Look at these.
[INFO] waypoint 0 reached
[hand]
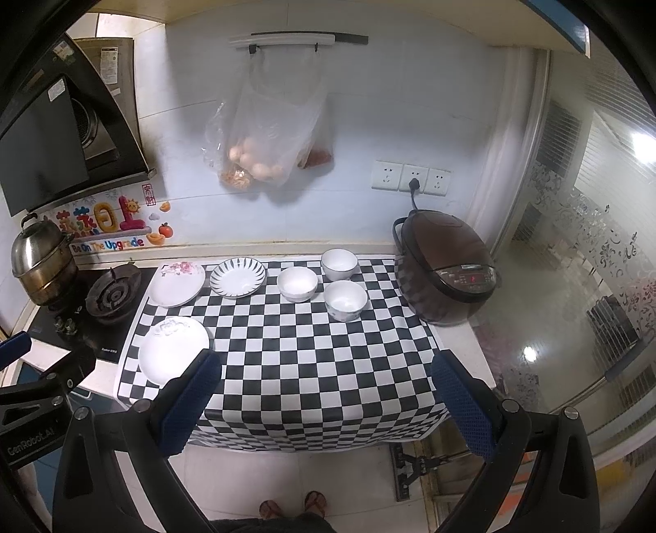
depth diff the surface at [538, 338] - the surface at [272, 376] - 153 millimetres
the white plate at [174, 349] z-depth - 571 millimetres
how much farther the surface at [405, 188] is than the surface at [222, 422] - 270 millimetres
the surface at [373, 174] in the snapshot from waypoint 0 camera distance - 712 millimetres
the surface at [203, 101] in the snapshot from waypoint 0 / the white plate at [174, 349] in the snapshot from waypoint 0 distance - 674 millimetres
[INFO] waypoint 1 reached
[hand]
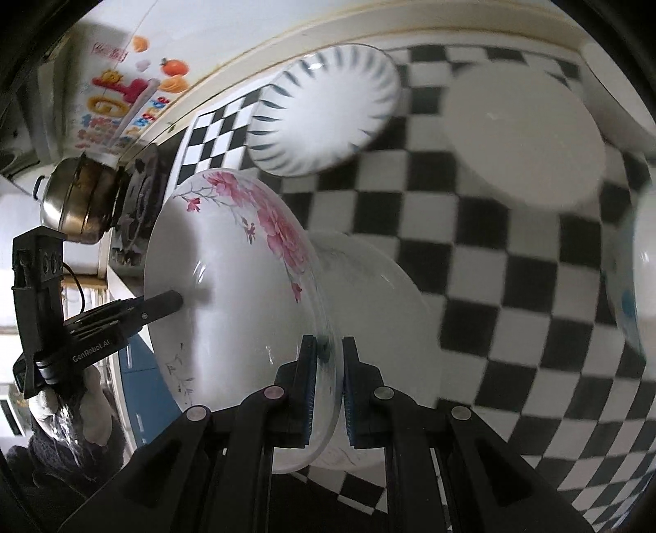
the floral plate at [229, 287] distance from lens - 172 millimetres
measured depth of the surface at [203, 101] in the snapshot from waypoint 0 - 504 millimetres
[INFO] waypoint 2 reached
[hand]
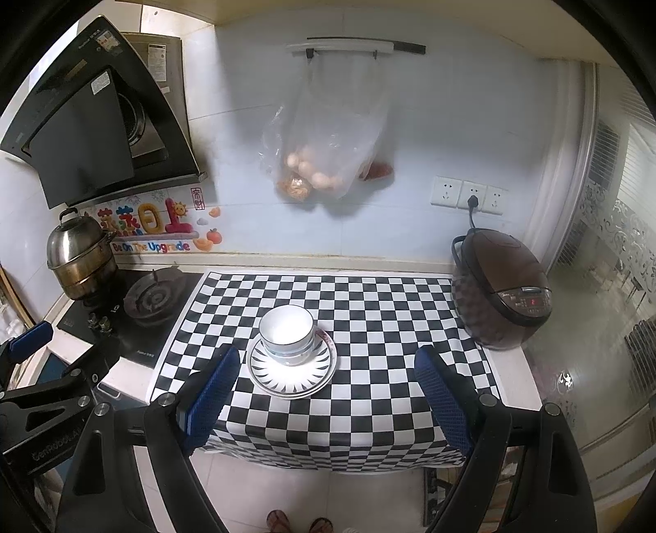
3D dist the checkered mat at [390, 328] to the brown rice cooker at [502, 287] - 315 millimetres
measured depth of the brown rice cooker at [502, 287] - 472 millimetres
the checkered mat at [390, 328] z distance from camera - 662 millimetres
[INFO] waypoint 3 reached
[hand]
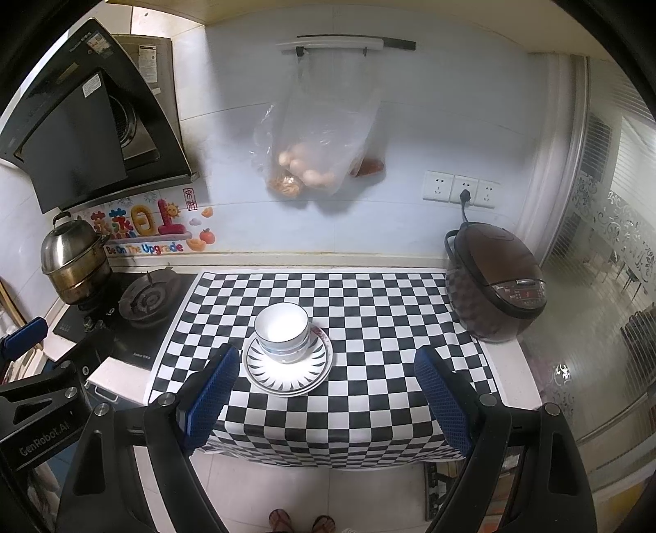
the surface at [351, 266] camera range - 862 millimetres
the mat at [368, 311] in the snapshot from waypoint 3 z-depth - 704 millimetres
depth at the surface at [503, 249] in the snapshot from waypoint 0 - 705 millimetres
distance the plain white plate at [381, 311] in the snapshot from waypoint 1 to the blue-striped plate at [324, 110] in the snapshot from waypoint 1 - 221 millimetres
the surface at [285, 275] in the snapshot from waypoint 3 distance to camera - 833 millimetres
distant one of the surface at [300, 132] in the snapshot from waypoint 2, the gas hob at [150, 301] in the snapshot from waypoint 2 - the gas hob at [150, 301] in the snapshot from waypoint 2
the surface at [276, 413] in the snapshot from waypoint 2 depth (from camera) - 482 millimetres
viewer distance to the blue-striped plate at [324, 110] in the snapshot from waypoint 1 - 238 millimetres
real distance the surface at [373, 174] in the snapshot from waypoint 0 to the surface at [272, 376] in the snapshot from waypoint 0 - 622 millimetres
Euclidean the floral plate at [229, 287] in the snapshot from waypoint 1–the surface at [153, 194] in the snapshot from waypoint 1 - 385 millimetres
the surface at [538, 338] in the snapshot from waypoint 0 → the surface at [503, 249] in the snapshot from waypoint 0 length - 391 millimetres
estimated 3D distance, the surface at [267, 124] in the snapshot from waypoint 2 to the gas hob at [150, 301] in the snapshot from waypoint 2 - 666 millimetres
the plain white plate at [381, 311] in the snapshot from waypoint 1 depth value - 194 millimetres
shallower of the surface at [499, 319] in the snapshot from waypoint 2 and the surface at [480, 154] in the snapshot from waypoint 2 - the surface at [499, 319] in the snapshot from waypoint 2
